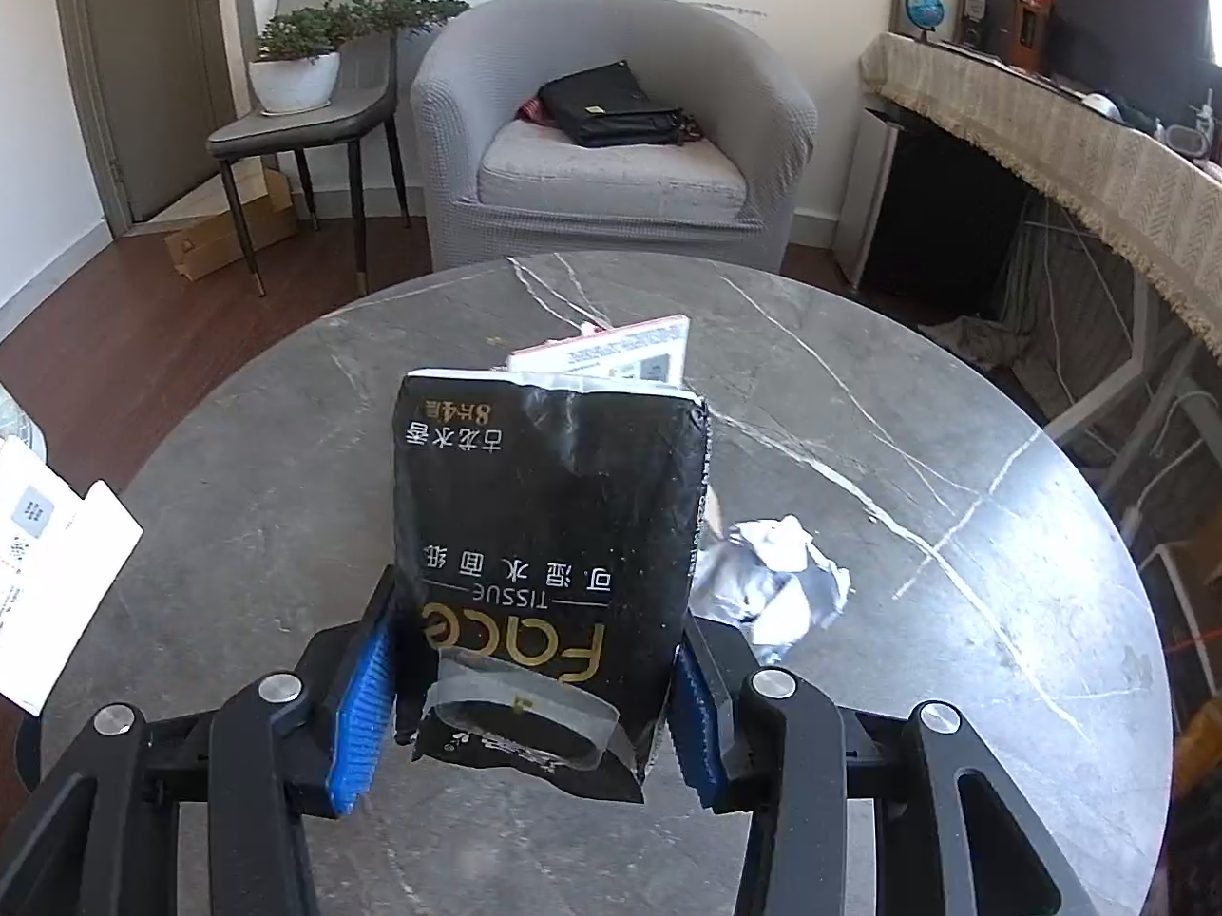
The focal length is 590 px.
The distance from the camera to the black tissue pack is 9 cm.
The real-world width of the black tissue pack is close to 5 cm.
